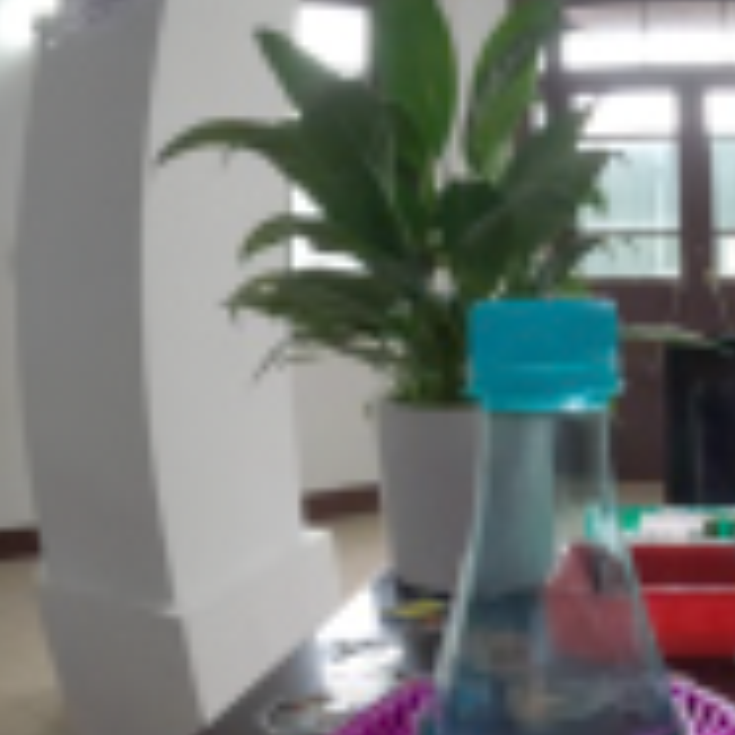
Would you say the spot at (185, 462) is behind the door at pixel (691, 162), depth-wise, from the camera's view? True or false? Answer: False
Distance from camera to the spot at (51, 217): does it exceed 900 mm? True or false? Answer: True
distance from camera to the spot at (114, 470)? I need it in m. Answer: 1.299 m
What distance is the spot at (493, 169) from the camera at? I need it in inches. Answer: 23.3 in
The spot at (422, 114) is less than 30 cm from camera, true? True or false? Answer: False
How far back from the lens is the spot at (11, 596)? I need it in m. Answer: 2.506 m
